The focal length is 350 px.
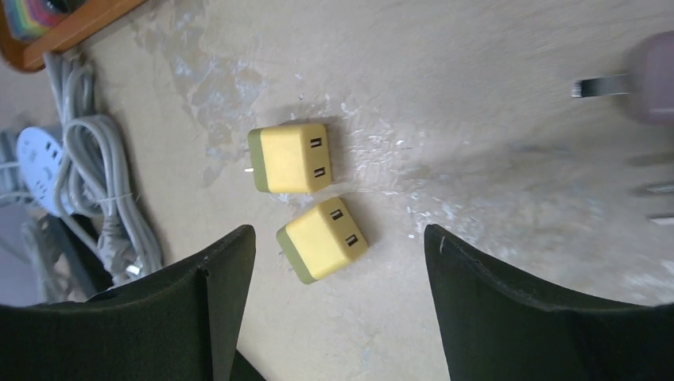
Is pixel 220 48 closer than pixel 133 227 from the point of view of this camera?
Yes

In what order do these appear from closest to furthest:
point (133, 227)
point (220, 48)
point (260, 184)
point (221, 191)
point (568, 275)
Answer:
point (568, 275)
point (260, 184)
point (220, 48)
point (221, 191)
point (133, 227)

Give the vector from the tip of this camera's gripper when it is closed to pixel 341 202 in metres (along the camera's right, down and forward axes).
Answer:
(0.000, -0.012, 0.068)

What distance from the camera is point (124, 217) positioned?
34.5 centimetres

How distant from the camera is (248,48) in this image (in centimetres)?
23.2

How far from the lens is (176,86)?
285mm

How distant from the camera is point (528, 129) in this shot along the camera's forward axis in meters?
0.156

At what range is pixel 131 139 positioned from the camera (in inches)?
13.51

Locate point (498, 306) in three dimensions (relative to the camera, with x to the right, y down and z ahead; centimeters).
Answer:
(3.6, 2.5, 7.9)

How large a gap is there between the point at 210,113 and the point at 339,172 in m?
0.125

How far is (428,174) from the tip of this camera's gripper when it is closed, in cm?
6.6

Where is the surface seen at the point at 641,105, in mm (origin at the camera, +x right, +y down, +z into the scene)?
(116, -36, 133)

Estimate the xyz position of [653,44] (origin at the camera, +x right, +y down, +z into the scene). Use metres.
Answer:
(0.115, -0.057, 0.127)

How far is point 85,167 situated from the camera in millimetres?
339

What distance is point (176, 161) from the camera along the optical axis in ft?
1.020

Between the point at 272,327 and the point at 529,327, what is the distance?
266 millimetres

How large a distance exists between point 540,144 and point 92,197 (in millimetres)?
409

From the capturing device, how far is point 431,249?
139 millimetres

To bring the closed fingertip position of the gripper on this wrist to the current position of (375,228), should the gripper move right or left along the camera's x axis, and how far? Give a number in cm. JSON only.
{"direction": "right", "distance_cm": 2.1}

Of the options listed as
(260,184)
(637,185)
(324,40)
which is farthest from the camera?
(260,184)

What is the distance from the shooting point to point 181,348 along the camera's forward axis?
0.271 ft

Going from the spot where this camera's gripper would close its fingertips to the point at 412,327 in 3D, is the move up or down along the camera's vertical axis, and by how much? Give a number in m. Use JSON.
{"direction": "down", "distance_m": 0.068}

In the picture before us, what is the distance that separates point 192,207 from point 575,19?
0.304 m

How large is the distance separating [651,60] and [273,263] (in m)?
0.249

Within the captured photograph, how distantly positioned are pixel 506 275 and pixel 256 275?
0.779 feet

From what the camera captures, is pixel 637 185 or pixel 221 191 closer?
pixel 637 185
